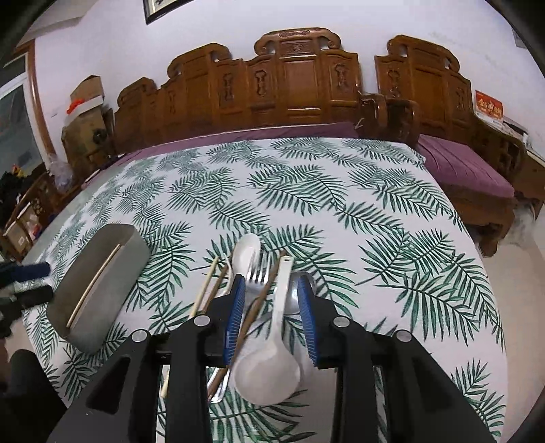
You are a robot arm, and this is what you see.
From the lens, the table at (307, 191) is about 37.3 centimetres away.
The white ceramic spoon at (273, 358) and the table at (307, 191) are 28.9 centimetres apart.
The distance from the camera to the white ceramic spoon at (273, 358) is 15.5 centimetres.
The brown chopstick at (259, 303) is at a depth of 21.7 centimetres.
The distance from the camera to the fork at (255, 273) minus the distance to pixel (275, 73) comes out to -76.3 centimetres.
